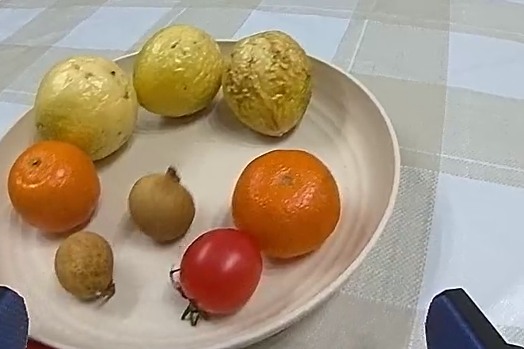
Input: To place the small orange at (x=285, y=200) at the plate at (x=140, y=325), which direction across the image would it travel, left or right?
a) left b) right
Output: a) left
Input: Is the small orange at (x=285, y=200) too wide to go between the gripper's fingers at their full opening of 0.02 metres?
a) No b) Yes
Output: b) Yes
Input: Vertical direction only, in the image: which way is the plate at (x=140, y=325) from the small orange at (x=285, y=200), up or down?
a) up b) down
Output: b) down
